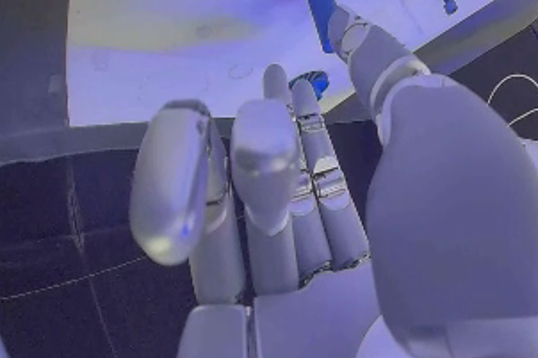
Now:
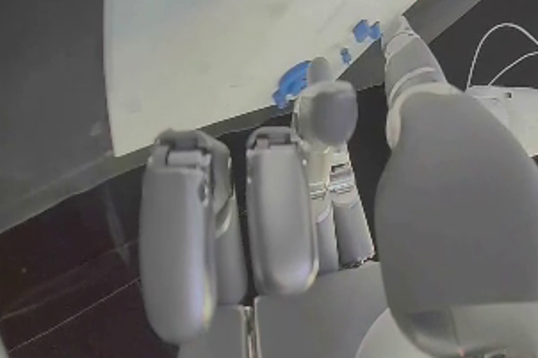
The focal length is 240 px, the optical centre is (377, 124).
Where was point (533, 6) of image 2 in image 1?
out of view
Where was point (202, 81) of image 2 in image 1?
[198, 55]
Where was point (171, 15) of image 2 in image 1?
out of view
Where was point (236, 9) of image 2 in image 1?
out of view
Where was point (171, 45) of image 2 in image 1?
out of view
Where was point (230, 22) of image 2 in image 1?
out of view
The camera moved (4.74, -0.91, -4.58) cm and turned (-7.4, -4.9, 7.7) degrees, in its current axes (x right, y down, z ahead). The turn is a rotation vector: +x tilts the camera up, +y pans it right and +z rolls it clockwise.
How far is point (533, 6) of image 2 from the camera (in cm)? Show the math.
Same point in image 1: out of view, so can't triangulate
Depth ≈ 65.1 cm
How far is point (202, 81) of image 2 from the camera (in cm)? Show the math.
Same point in image 1: (198, 55)
Lens distortion: too large to triangulate
Depth ≈ 20.1 cm
